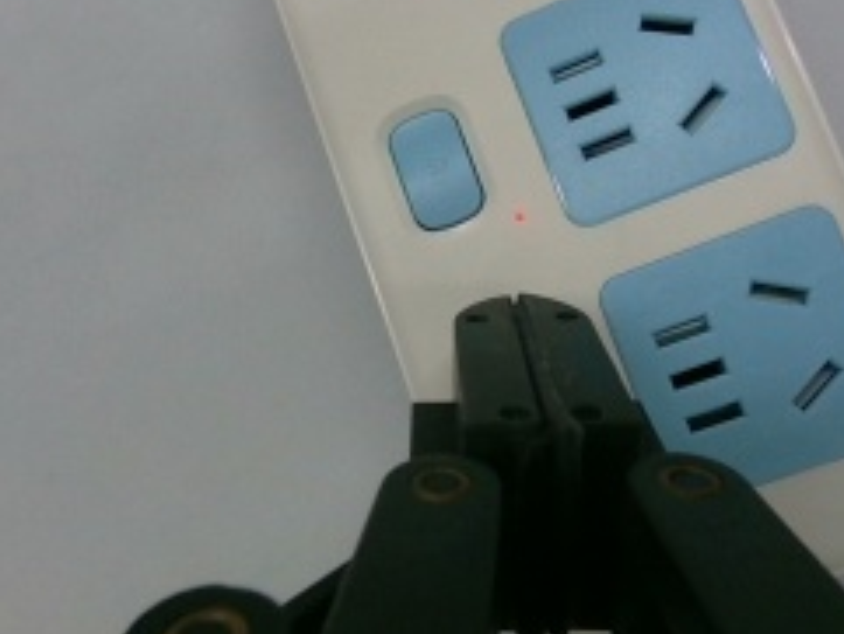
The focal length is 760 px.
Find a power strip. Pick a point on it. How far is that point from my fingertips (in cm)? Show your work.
Where the fingertips would meet: at (520, 359), depth ≈ 11.4 cm
Power strip: at (625, 152), depth ≈ 11.1 cm
Ahead = object depth - fingertip depth = 11.1 - 11.4 = -0.3 cm
Right of the fingertips ≈ 1.5 cm
Down from the fingertips ≈ -3.0 cm
Distance = √(ahead² + right² + down²) = √((-0.3)² + 1.5² + (-3.0)²) = 3.4 cm
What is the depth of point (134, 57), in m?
0.162
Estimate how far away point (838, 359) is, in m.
0.104
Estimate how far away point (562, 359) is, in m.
0.083
